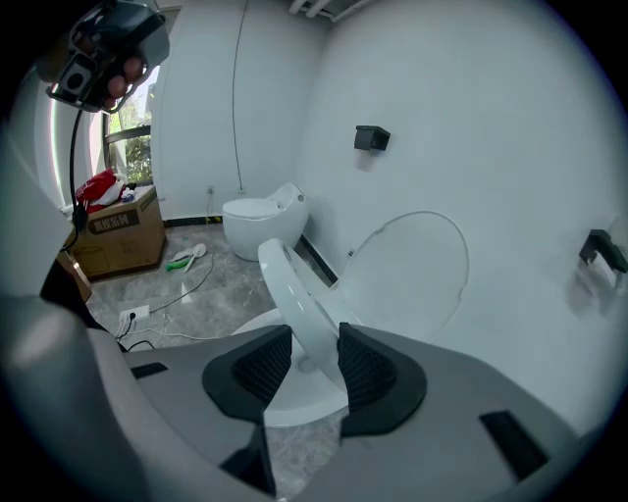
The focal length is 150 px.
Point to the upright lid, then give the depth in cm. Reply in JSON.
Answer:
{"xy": [417, 260], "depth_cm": 34.8}

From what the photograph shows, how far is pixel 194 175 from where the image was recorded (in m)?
1.153

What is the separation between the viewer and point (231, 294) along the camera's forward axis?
2.880ft

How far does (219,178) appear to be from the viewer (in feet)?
4.214

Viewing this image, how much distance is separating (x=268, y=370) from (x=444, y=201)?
73.4cm

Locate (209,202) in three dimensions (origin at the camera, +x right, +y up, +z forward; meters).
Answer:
(-1.140, 0.535, 1.370)

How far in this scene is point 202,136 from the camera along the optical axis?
3.210ft

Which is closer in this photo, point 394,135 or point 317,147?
point 394,135

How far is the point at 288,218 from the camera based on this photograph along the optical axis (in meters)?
1.019

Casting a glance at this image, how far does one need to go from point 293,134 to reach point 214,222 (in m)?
1.294

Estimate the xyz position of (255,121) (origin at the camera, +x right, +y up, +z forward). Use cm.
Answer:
(-56.5, 125.6, 109.3)

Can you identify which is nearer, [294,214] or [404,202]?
[404,202]

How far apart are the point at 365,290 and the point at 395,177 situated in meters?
0.578

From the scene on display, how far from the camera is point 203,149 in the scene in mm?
1053

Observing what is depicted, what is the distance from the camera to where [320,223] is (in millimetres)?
1264

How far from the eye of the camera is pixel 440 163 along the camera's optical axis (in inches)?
17.67

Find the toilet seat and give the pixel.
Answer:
[295,284]

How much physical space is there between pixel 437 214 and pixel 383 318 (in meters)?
0.332

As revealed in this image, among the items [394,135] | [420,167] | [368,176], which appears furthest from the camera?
[368,176]
